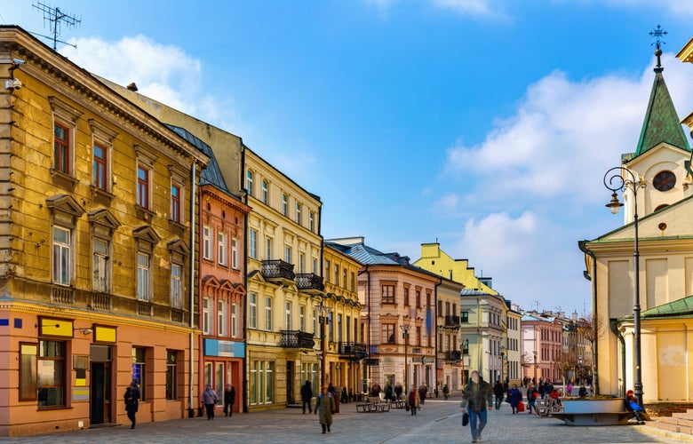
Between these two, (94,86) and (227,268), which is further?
(227,268)

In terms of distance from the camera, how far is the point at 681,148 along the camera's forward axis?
196ft

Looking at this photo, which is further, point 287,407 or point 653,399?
point 287,407

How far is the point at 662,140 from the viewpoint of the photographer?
6091 centimetres

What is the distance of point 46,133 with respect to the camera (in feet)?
80.6

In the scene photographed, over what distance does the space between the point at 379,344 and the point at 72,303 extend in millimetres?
47981

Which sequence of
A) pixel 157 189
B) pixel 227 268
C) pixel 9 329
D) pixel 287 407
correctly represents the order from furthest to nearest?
pixel 287 407 > pixel 227 268 > pixel 157 189 > pixel 9 329

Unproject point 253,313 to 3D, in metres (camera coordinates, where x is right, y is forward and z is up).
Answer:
(-4.49, 43.66, -4.45)

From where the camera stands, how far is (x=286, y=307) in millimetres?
48625

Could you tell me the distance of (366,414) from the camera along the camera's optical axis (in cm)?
4266

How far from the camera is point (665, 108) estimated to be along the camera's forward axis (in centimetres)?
6356

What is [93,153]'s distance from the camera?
90.6ft

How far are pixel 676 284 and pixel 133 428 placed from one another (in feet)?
94.5

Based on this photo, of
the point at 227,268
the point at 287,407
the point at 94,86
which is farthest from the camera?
the point at 287,407

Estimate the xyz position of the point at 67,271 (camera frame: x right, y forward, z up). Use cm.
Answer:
(-788, 2555, -140)

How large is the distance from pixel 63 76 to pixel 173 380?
13646 mm

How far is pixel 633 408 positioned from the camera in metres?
29.9

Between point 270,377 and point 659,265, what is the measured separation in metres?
20.5

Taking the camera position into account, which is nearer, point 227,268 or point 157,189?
point 157,189

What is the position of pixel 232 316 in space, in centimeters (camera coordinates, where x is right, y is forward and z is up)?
(-518, 4094, -429)

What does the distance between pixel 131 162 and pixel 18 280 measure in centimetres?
848

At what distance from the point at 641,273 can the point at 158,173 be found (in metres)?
25.6

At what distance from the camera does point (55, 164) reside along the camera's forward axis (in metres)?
25.2
